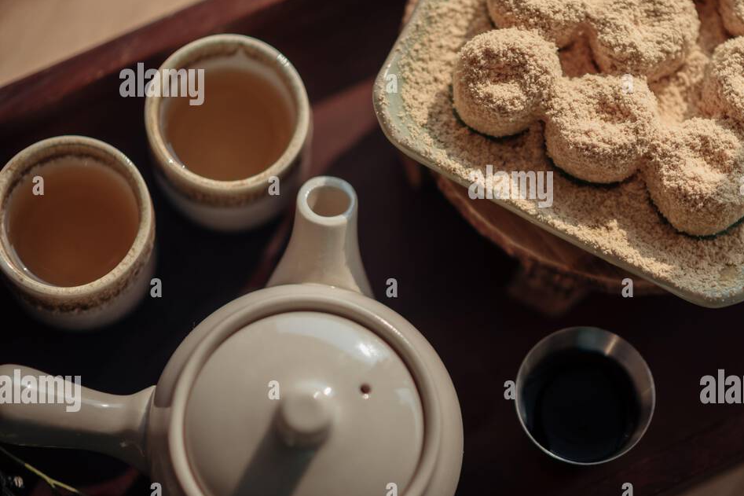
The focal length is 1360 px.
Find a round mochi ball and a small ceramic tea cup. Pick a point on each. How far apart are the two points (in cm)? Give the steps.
Round mochi ball: at (701, 176), depth ≈ 51.5 cm
Small ceramic tea cup: at (241, 190), depth ≈ 51.9 cm
Gap in the image plane ≈ 17.5 cm
Depth gap = 51.9 - 51.5 = 0.4 cm
Distance = √(gap in the image plane² + depth gap²) = √(17.5² + 0.4²) = 17.5 cm
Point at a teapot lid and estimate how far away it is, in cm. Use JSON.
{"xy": [303, 424], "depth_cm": 43.6}
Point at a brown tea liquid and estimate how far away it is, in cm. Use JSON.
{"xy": [72, 221], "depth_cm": 53.0}
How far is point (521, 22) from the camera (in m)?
0.532
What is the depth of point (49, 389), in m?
0.466
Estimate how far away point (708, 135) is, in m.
0.525
